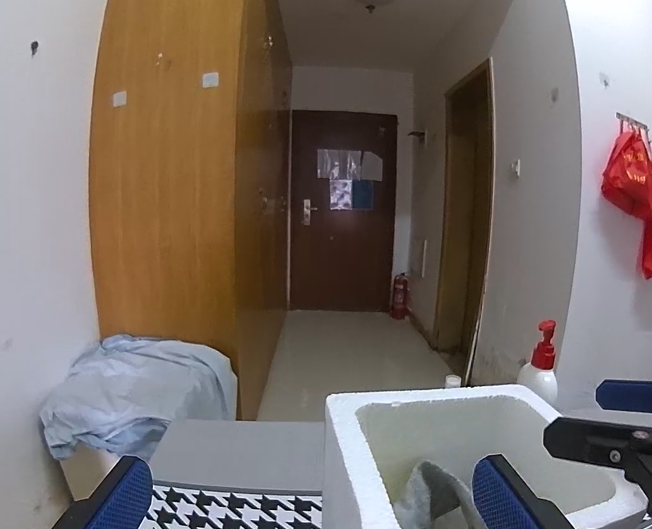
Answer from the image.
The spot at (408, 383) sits 2.33 metres from the camera.
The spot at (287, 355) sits 2.75 metres from the camera.
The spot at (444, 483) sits 0.26 metres from the camera.
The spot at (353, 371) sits 2.50 metres from the camera.
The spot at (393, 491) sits 0.28 metres from the camera.
